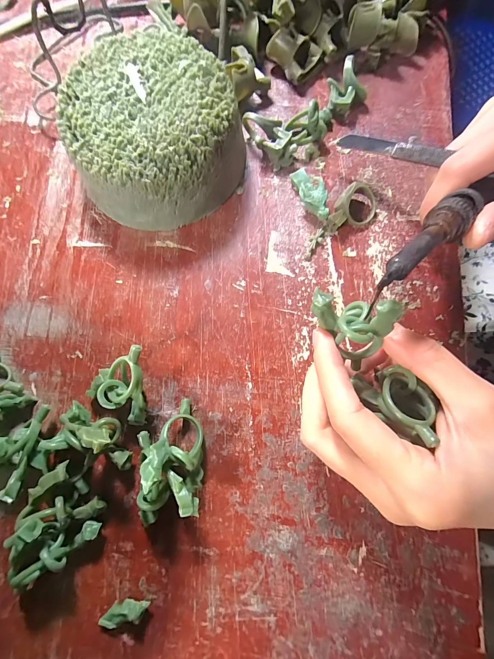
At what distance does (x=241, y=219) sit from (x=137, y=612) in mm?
226

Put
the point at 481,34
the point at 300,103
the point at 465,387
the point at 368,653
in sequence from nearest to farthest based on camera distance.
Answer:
the point at 465,387 → the point at 368,653 → the point at 300,103 → the point at 481,34

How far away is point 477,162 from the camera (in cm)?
14.6

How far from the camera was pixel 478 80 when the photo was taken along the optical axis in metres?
0.581

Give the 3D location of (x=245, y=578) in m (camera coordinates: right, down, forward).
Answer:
(-0.001, 0.132, 0.156)

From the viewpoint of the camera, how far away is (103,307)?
0.187 m

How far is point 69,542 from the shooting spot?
153 mm

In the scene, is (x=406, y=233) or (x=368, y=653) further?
(x=406, y=233)

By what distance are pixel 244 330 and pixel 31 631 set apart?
19.0 cm

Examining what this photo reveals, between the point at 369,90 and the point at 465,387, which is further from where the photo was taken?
the point at 369,90

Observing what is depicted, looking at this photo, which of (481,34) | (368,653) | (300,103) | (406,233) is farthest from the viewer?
(481,34)

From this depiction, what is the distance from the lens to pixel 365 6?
0.649ft

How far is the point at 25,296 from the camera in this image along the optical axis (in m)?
0.189

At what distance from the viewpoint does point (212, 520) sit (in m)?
0.162

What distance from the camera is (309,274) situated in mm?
191

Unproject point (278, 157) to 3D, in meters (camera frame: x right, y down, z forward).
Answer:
(0.022, -0.117, 0.202)

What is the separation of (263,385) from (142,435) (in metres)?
0.073

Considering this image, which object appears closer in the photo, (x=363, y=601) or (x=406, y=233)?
(x=363, y=601)

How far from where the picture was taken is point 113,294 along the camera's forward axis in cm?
18.8

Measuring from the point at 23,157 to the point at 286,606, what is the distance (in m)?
0.324

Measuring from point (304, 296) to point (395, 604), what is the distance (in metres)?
0.172

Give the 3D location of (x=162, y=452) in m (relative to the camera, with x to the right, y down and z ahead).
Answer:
(-0.043, 0.062, 0.149)

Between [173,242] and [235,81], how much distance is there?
0.117 metres
